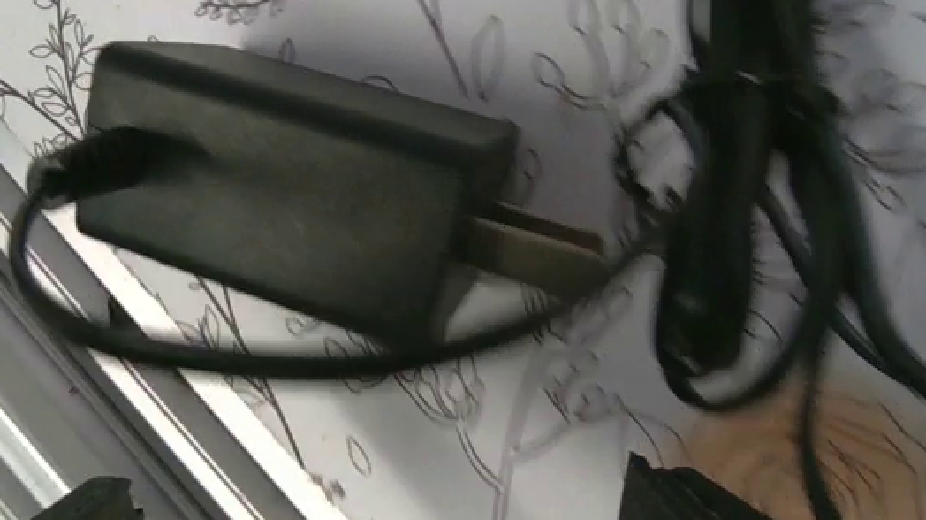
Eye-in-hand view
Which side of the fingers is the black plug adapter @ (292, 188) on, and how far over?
0.013 metres left

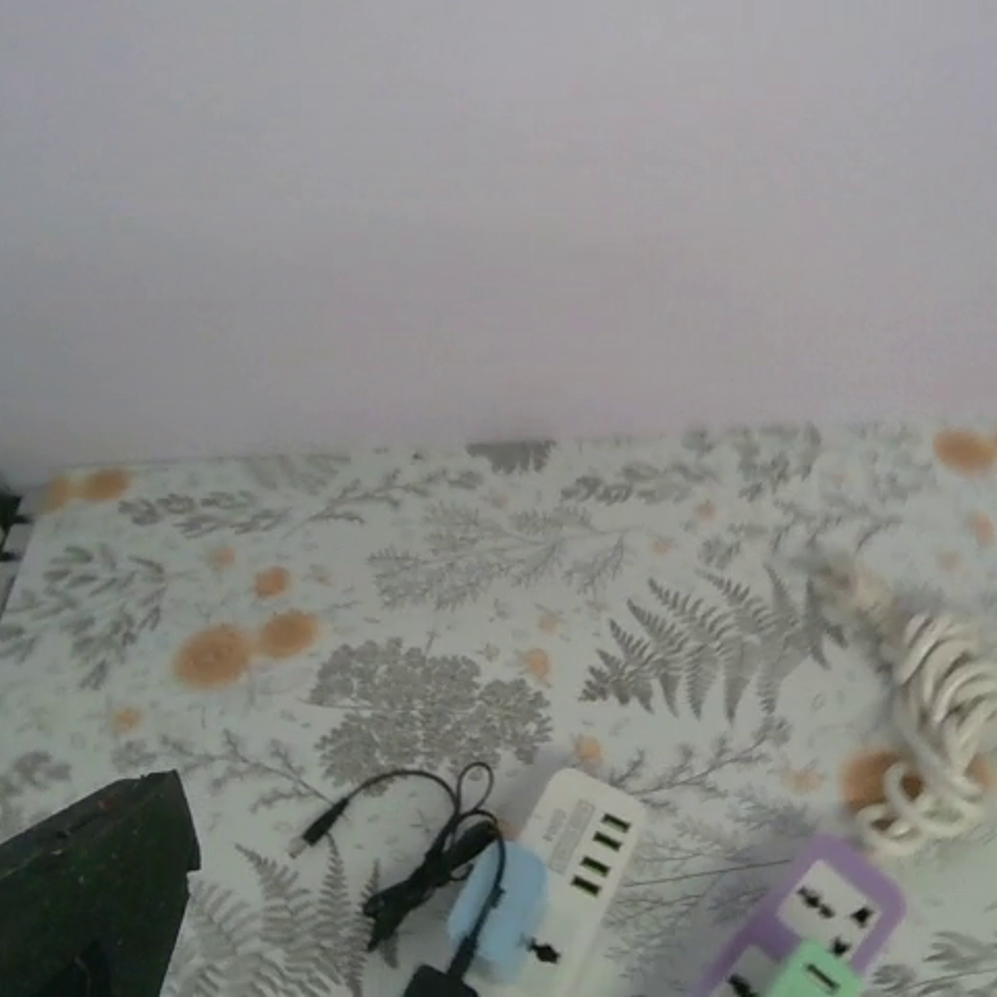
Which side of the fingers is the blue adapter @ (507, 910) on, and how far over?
0.035 metres left

